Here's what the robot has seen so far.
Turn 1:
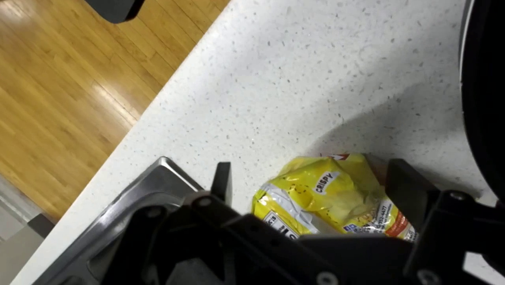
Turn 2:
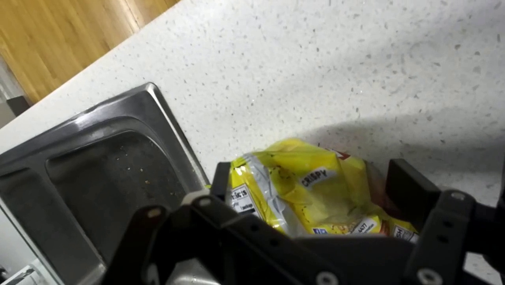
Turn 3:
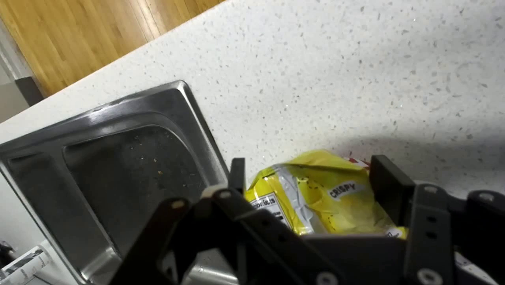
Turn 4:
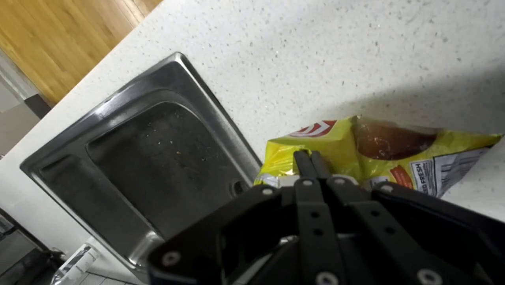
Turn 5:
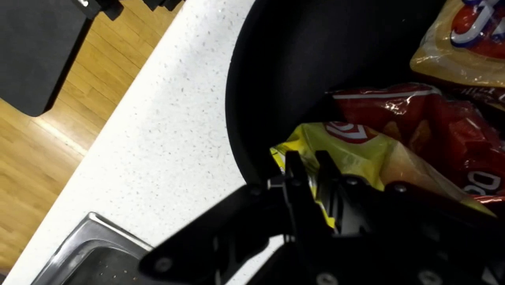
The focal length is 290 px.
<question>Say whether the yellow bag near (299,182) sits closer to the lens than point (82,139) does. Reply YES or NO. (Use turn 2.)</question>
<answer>YES</answer>
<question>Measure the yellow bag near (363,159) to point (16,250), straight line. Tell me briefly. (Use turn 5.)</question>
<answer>~2436 mm</answer>
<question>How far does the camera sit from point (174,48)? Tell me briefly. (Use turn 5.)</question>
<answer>Estimated at 256 mm.</answer>
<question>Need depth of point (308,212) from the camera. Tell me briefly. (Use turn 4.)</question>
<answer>I'd estimate 100 mm.</answer>
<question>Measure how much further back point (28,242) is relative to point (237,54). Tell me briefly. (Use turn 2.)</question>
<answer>Point (28,242) sits 545 mm further back.</answer>
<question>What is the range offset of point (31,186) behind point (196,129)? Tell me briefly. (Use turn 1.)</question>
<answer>Close to 1685 mm.</answer>
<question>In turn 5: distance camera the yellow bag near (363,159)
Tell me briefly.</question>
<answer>173 mm.</answer>
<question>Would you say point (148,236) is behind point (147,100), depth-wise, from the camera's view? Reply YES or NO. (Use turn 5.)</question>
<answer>YES</answer>
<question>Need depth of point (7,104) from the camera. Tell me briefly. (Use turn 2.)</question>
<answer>Somewhere near 2059 mm.</answer>
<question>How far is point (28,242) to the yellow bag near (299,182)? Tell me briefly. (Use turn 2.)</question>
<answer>About 886 mm.</answer>
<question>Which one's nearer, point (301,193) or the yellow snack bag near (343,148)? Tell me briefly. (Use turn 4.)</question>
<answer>Point (301,193).</answer>
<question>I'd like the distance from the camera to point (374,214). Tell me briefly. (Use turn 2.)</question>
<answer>Roughly 176 mm.</answer>
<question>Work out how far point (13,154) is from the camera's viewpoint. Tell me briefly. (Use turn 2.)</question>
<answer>Depth: 537 mm.</answer>
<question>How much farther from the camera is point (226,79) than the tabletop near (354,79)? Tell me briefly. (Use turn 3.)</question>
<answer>Looks like 56 mm.</answer>
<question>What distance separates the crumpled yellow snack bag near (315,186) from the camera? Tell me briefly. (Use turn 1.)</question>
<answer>Its depth is about 189 mm.</answer>
